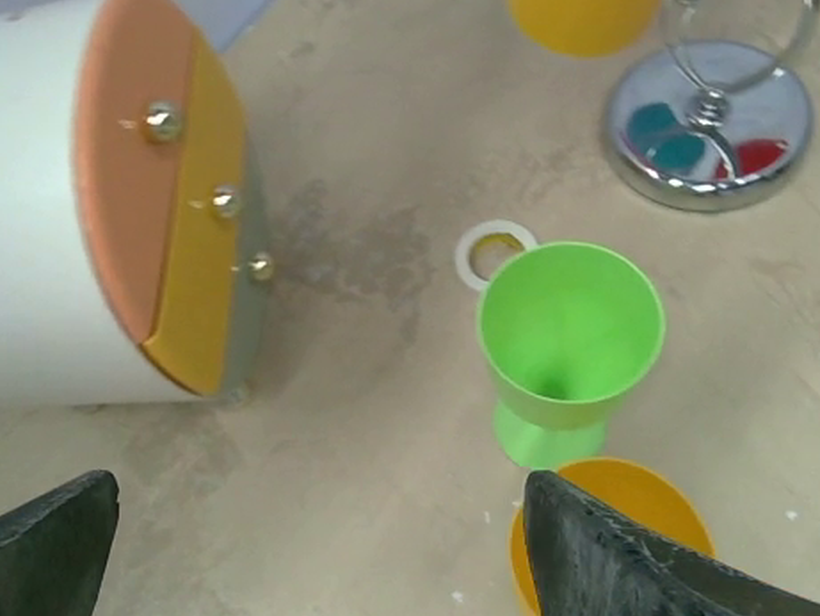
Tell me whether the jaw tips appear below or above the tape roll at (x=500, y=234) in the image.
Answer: below
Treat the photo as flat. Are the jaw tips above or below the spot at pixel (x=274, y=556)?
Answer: above
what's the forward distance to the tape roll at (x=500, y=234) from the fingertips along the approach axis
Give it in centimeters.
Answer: approx. 35cm
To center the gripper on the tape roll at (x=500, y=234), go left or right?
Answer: right
